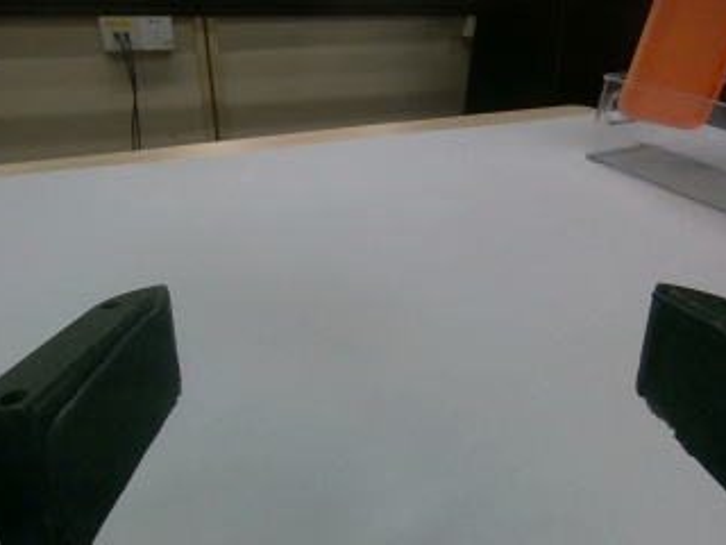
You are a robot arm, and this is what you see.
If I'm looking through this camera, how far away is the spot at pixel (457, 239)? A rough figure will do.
32 centimetres
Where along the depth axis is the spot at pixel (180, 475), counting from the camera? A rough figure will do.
17 centimetres
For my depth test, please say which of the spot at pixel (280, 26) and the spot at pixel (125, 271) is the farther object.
the spot at pixel (280, 26)
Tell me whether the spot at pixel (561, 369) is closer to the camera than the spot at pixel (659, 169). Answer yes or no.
yes
